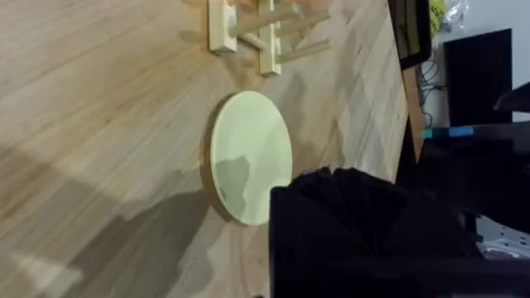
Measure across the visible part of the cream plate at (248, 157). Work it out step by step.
True span ≈ 11.5 cm
Edges: (236, 220), (264, 95)
Span in pixels = √((264 - 236)² + (220 - 95)²) = 128 px
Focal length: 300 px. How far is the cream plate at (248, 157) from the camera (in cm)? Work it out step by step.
Depth = focal length · true span / span in pixels = 300 · 11.5 / 128 = 27.0 cm
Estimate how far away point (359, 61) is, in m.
0.551
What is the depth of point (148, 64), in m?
0.190
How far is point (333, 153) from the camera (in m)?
0.426
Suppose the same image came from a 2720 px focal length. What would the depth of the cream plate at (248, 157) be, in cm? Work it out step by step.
Depth = focal length · true span / span in pixels = 2720 · 11.5 / 128 = 244.4 cm
